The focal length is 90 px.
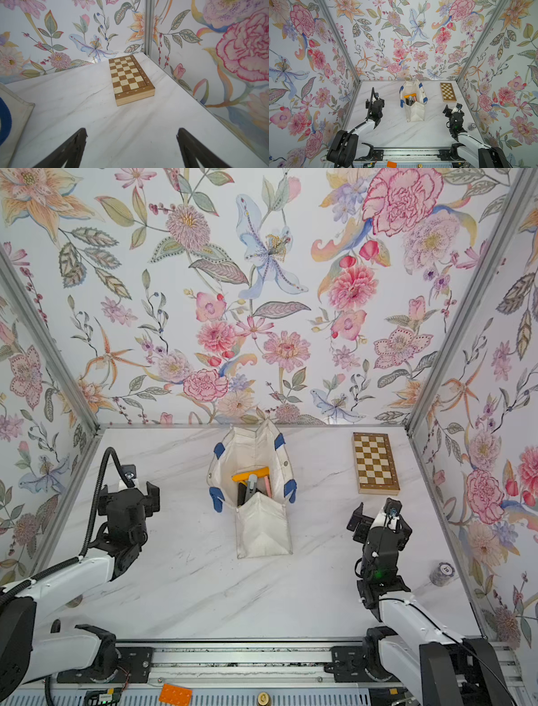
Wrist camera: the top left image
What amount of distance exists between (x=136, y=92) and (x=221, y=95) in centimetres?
24.4

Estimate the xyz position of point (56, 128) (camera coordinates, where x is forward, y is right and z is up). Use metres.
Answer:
(0.248, -0.196, -0.117)

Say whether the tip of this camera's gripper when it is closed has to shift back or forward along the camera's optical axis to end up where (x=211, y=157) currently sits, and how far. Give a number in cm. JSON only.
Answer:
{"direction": "back", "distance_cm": 3.4}

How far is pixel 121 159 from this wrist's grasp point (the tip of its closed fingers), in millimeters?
137

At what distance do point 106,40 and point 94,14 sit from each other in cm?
11.6

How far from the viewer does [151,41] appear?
1.799 ft

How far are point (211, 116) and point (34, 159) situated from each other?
1.385ft

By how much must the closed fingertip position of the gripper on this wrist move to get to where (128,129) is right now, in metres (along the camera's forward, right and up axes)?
(0.136, -0.008, -0.063)

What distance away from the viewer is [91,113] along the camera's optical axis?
0.897ft

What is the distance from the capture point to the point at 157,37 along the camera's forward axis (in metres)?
0.49

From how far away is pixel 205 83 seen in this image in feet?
1.00

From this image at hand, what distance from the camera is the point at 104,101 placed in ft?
1.00

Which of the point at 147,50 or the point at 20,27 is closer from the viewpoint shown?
the point at 20,27

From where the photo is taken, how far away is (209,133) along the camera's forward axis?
0.701 feet

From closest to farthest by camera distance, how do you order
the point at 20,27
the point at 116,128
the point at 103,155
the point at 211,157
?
the point at 211,157 → the point at 103,155 → the point at 116,128 → the point at 20,27

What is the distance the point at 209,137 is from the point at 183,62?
24.8 cm

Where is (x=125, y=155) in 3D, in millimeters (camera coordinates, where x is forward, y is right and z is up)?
(193, -11, -144)

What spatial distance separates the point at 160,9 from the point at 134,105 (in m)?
0.41

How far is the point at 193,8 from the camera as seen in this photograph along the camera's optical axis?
0.953ft

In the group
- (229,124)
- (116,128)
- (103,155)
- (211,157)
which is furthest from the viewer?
(229,124)

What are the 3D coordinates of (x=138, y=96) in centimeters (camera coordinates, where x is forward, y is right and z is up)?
(28.4, 2.2, -4.5)

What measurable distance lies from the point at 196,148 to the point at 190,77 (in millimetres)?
340

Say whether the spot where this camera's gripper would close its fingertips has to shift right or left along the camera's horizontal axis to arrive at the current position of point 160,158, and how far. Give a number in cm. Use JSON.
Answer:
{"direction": "right", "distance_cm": 5.7}

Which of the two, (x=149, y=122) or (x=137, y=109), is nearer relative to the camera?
(x=149, y=122)

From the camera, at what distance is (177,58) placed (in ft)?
1.29

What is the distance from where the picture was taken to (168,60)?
0.45m

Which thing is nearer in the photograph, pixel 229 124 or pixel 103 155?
pixel 103 155
